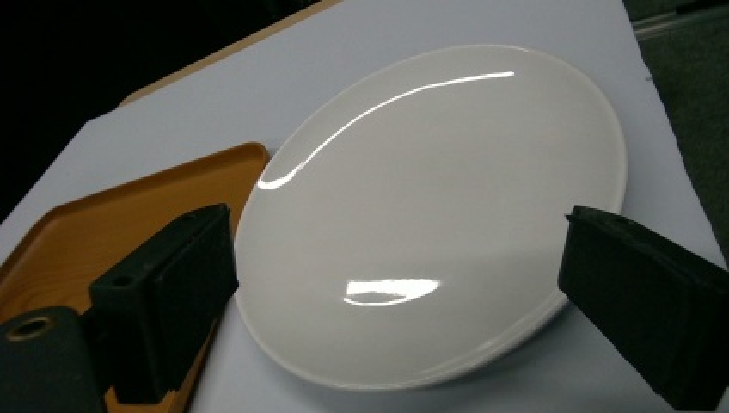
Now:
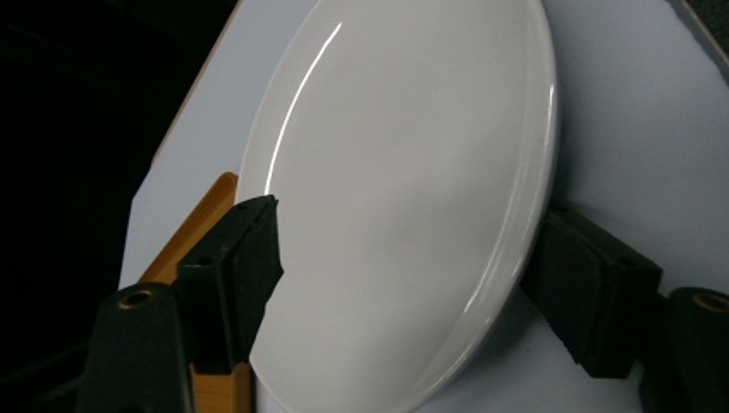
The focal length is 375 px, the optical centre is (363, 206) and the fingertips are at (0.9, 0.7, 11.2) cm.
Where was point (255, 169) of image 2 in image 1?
[288, 156]
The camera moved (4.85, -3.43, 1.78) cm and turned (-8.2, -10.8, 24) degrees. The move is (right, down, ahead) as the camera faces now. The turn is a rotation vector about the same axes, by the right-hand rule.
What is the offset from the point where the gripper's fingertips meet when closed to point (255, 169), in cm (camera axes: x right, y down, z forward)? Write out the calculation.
Same point in image 1: (288, 156)
Lens distortion: small
Corrected for the turn = (288, 156) rotated by (8.2, 10.8, -24) degrees = (332, 124)
Parallax in x = 332 - 255 = 77 px
Pixels from centre = 332 - 363 = -31 px
Depth = (focal length * move right - pixels from centre * move ahead) / parallax = (375 * 4.85 - (-31) * 1.78) / 77 = (1818.75 - (-55.18)) / 77 = 1873.93 / 77 = 24.3 cm
Right of the camera = (x - centre x) * depth / focal length = (255 - 363) * 24.3 / 375 = -7.0 cm
Down from the camera = (y - centre y) * depth / focal length = (169 - 206) * 24.3 / 375 = -2.4 cm
Offset = (right, down, depth) - fingertips = (-7.0, -2.4, 24.3) - (0.9, 0.7, 11.2) = (-7.9, -3.1, 13.1) cm
Would the fingertips close on that exact spot? no
